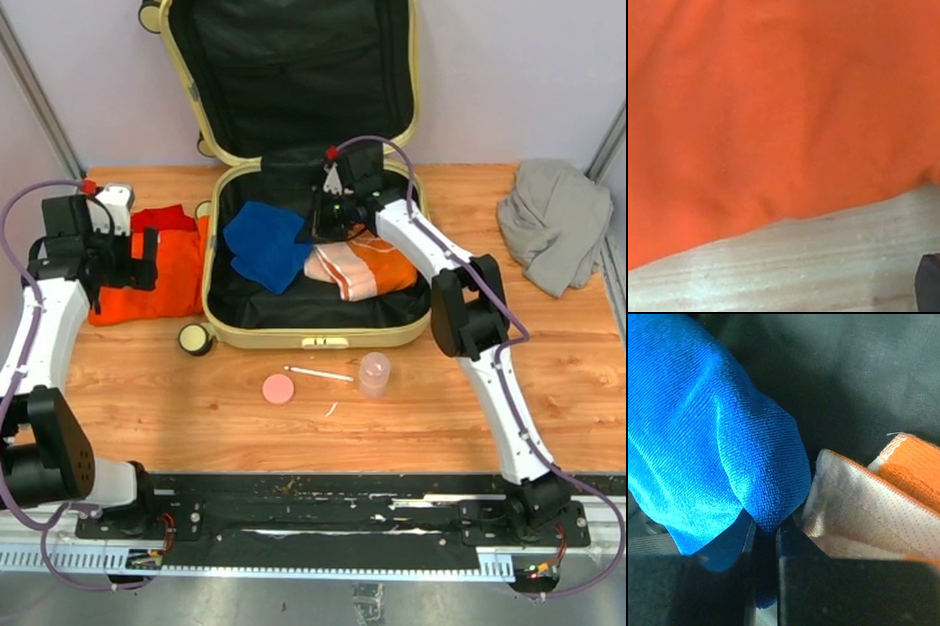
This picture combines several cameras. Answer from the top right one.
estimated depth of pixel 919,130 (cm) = 27.0
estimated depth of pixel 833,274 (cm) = 30.0
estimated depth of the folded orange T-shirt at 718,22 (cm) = 26.7
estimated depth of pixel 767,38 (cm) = 26.7
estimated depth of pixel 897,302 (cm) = 30.1
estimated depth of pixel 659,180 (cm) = 27.1
